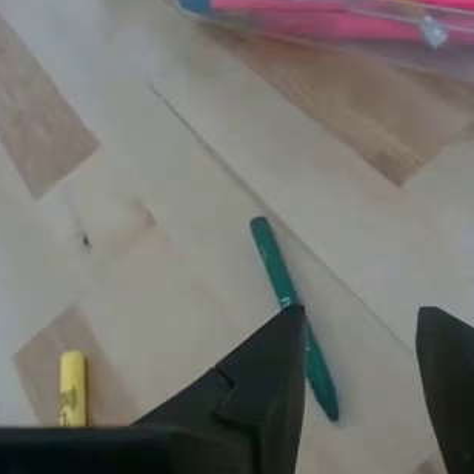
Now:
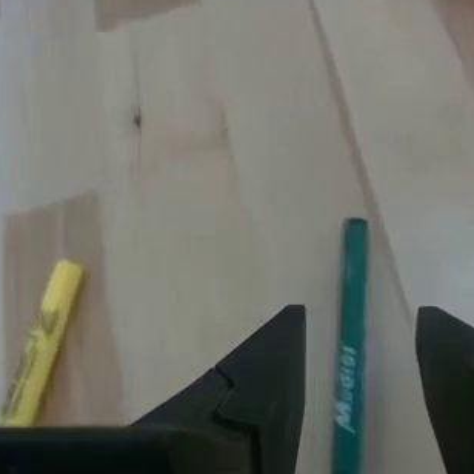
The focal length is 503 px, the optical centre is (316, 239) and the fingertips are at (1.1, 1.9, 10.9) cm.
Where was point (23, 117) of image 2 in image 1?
[2, 281]
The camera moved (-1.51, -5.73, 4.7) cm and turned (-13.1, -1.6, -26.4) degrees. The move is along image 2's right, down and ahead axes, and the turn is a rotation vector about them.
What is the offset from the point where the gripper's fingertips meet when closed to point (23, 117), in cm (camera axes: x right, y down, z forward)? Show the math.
Match in image 1: (2, 281)
Lens distortion: small
With the camera's turn undone = (2, 281) rotated by (13.1, 1.6, 26.4) degrees = (50, 25)
Disparity in y = 25 − 117 = -92 px
Pixels from centre = 25 − 239 = -214 px
Depth = (focal length × move down − pixels from centre × move ahead) / disparity = (503 × (-5.73) − (-214) × 4.7) / (-92) = (-2882.19 − (-1005.8)) / (-92) = -1876.39 / (-92) = 20.4 cm
Right of the camera ≈ -12.1 cm
Down from the camera ≈ -5.0 cm
Offset = (right, down, depth) − fingertips = (-12.1, -5.0, 20.4) − (1.1, 1.9, 10.9) = (-13.2, -6.9, 9.5) cm
Would closing now pinch that exact spot? no
